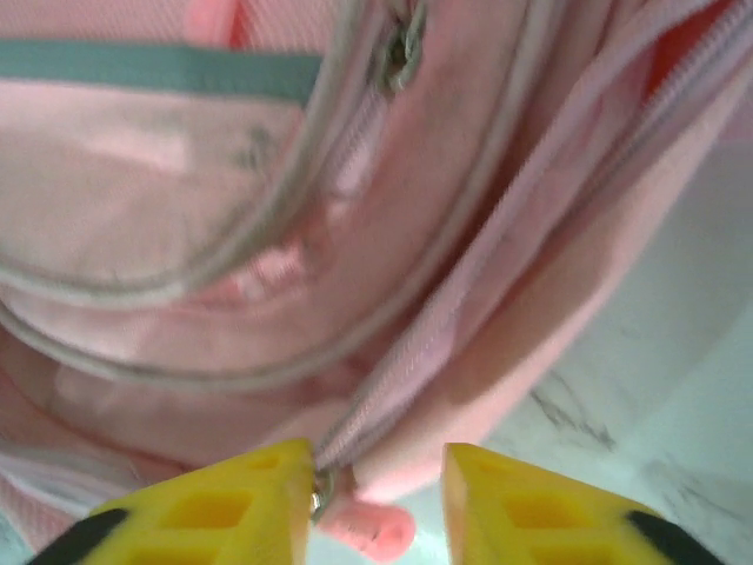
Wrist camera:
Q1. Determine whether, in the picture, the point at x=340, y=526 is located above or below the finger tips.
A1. Below.

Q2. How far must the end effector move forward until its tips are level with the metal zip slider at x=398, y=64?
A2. 3.8 centimeters.

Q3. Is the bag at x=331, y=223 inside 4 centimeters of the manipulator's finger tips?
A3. No.

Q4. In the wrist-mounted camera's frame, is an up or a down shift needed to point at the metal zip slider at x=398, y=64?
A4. Up.

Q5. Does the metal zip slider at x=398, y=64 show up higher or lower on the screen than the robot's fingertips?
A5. Higher.

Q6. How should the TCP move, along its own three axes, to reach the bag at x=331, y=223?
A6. Left 1.2 centimeters, up 3.9 centimeters, forward 3.7 centimeters.

